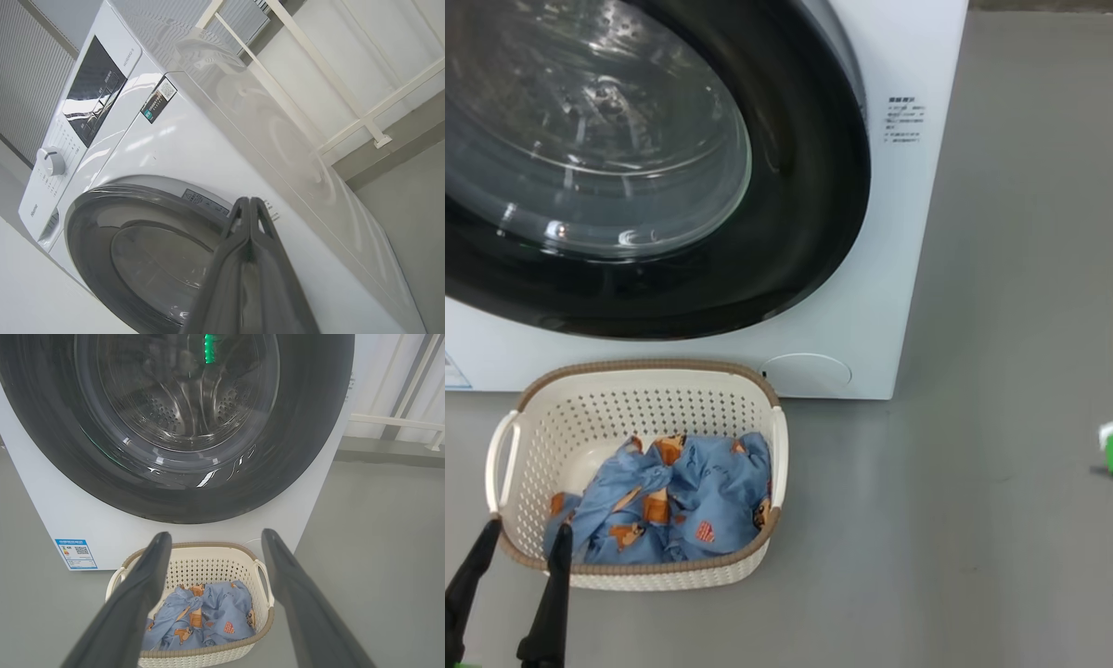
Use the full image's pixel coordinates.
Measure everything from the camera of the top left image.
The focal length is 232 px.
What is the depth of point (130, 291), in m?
0.532
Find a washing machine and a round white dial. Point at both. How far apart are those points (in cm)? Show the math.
Washing machine: pixel (206, 153), depth: about 32.4 cm
Round white dial: pixel (51, 160), depth: about 41.0 cm
Difference across the image: about 29.5 cm
Depth difference = 41.0 - 32.4 = 8.6 cm
Distance = sqrt(difference across the image^2 + depth difference^2) = sqrt(29.5^2 + 8.6^2) = 30.7 cm
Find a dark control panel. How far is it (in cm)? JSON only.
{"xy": [93, 93], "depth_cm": 35.3}
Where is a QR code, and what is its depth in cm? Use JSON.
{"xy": [166, 90], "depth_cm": 30.7}
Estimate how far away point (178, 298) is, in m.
0.541
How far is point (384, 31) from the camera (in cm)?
86.7
